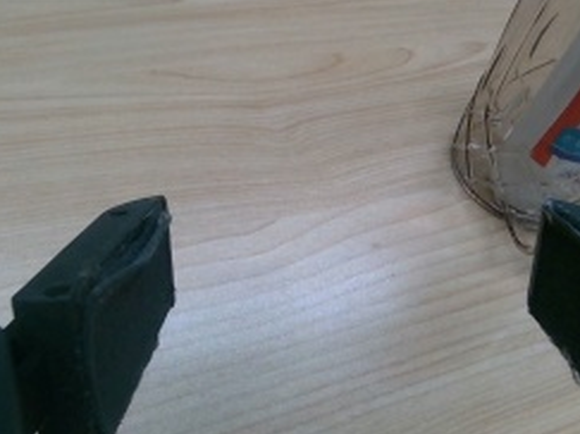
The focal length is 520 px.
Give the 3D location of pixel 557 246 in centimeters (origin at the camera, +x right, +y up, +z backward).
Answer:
(4.6, -0.5, -8.8)

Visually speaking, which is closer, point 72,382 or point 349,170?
point 72,382

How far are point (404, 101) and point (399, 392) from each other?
0.146m

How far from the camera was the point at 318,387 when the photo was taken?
17.4 cm

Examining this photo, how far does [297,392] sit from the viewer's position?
17.2 centimetres

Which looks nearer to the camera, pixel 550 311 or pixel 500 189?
pixel 550 311

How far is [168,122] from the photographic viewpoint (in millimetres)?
230

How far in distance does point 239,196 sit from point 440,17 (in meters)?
0.186

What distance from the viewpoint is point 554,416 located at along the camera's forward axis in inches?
7.02

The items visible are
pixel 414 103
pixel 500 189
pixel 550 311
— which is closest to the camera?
pixel 550 311

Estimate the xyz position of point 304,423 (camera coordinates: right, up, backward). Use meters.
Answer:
(0.005, -0.066, -0.167)

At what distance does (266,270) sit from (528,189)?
0.109 m

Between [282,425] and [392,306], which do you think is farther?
[392,306]

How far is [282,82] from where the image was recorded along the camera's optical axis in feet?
0.838

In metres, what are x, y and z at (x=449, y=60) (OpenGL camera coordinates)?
(0.090, 0.088, -0.285)

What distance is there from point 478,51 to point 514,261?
0.142 metres

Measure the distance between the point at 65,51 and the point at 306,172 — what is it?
131 millimetres

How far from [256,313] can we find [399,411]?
58 mm

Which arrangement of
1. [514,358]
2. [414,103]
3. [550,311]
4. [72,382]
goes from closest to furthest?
[72,382]
[550,311]
[514,358]
[414,103]

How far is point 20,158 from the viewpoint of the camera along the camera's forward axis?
0.208m

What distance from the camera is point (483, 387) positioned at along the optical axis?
18.1cm

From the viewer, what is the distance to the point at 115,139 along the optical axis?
22.0 centimetres

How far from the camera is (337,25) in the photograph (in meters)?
0.290
